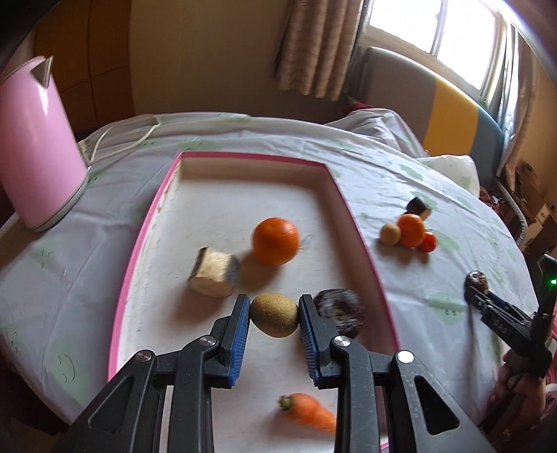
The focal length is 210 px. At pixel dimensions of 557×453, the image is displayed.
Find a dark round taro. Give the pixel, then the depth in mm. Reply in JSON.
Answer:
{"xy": [339, 308], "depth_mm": 142}

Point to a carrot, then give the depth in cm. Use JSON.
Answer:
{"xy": [308, 416], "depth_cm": 9.5}

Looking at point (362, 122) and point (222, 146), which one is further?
point (362, 122)

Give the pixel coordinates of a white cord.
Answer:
(123, 150)

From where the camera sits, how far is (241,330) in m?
0.090

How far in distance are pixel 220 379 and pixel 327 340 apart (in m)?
0.045

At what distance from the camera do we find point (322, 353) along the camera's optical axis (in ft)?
0.239

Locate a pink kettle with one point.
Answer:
(35, 146)

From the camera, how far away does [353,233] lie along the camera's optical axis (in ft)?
0.639

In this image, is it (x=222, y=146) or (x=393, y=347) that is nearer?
(x=393, y=347)

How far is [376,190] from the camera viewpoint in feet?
0.979

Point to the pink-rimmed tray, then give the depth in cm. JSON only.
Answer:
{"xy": [139, 240], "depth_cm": 14.3}

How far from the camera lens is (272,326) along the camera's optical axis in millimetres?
108

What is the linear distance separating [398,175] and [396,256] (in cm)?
21.7

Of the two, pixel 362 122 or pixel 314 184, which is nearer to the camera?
pixel 314 184

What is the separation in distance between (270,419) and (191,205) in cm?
20.7

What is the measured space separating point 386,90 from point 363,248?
3.298 feet

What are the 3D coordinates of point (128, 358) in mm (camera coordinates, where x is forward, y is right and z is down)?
(106, -99, 78)

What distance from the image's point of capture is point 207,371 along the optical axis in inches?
2.58

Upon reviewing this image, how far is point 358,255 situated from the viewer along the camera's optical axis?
0.610ft

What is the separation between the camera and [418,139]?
836 mm

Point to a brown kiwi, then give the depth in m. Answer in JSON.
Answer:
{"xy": [274, 314], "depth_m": 0.108}

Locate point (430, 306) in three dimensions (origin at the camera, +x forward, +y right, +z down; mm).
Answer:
(181, 172, 69)
